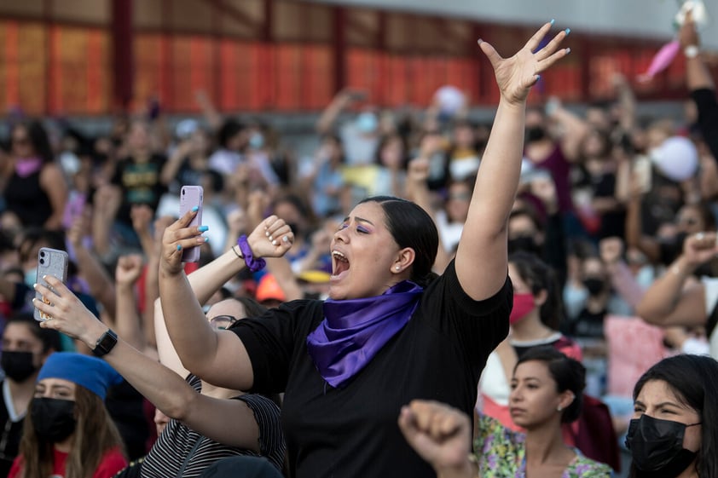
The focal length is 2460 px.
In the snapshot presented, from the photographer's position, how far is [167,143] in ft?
86.2

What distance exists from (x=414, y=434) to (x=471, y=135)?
19638 millimetres

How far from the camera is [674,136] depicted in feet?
87.8

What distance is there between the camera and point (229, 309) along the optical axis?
25.7 ft

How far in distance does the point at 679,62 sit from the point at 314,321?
217 feet

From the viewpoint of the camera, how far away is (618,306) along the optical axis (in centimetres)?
1777

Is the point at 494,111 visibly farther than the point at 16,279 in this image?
Yes

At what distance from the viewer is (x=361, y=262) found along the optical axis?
6.43 m

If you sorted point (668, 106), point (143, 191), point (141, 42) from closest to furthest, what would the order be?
point (143, 191) → point (141, 42) → point (668, 106)

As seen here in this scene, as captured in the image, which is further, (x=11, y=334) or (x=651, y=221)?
(x=651, y=221)

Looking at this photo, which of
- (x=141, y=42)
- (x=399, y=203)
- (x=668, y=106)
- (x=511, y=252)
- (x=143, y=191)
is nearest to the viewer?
(x=399, y=203)

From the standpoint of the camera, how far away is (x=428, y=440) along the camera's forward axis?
15.1 feet

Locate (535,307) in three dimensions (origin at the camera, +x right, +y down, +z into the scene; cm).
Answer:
(75, 29, 1044)

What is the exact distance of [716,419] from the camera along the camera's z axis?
6835 millimetres

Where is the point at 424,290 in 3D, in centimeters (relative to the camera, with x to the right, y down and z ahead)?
(17, 13, 639)

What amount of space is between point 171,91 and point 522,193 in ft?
73.2

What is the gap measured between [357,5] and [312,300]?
1206 inches

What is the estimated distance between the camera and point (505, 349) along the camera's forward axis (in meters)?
10.3

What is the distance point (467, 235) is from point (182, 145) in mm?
15805

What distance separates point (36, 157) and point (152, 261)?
591 centimetres

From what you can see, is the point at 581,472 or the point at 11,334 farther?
the point at 11,334

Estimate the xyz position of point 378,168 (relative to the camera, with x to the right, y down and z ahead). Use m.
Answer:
(0.18, -0.65, 22.62)

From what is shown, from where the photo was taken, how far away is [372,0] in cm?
3757
